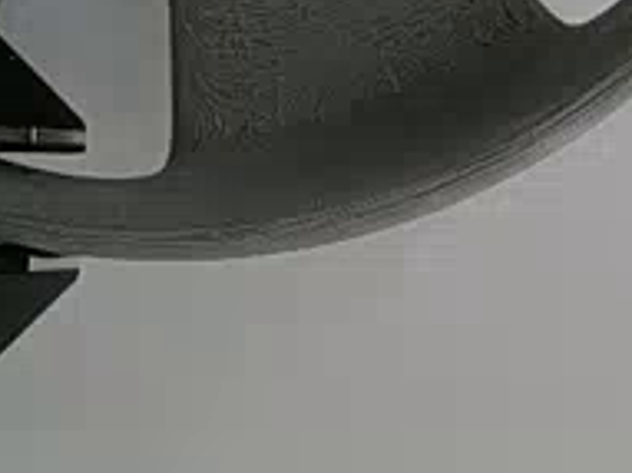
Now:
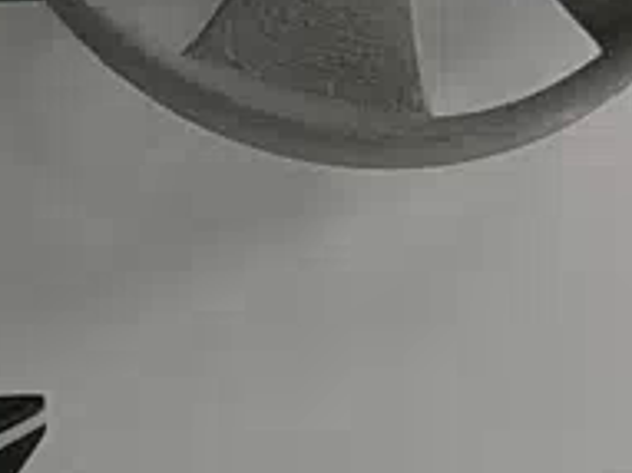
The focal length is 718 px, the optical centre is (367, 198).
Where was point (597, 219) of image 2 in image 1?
[503, 343]
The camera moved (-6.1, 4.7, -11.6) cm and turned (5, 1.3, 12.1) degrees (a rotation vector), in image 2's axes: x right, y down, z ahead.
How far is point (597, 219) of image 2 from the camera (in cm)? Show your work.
In image 1: (503, 343)
Lens distortion: small
With the camera's turn undone = (503, 343) rotated by (-5, -1.3, -12.1) degrees = (523, 377)
Parallax in y = 377 - 219 = 158 px
Pixels from centre = 377 - 198 = 179 px
Depth = (focal length * move down - pixels from centre * move ahead) / parallax = (718 * 4.7 - 179 * (-11.6)) / 158 = (3374.6 - (-2076.4)) / 158 = 5451 / 158 = 34.5 cm
